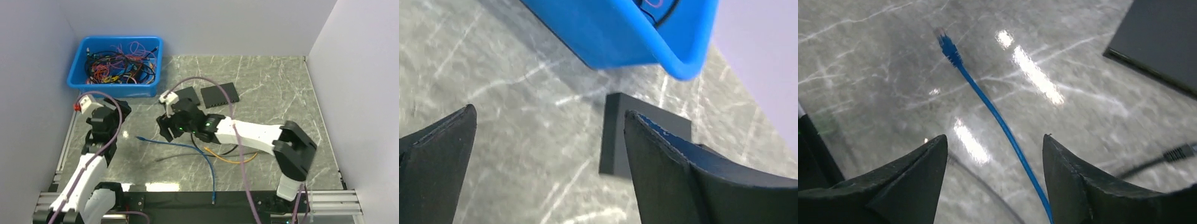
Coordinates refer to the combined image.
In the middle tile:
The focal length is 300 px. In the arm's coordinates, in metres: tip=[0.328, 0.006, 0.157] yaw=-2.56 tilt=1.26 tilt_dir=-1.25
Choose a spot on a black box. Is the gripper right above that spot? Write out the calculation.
Black box: pixel (617, 136)
Where the gripper would land: (452, 136)
Offset right in the picture ≈ 0.181 m
Offset up in the picture ≈ 0.010 m
Picture right, in the arm's axes = (cos(yaw), sin(yaw)) = (cos(-2.56), sin(-2.56)) = (-0.836, -0.549)
Picture up, in the arm's axes = (-sin(yaw), cos(yaw)) = (0.549, -0.836)
Move = offset right × picture right + offset up × picture up = 0.181 × (-0.836, -0.549) + 0.010 × (0.549, -0.836) = (-0.146, -0.108) m
New position = tip + move = (0.328, 0.006) + (-0.146, -0.108) = (0.182, -0.102) m
Length of the move = √((-0.146)² + (-0.108)²) = 0.182 m
Lined up (within 0.02 m)? 0.182 ≥ 0.02, so no
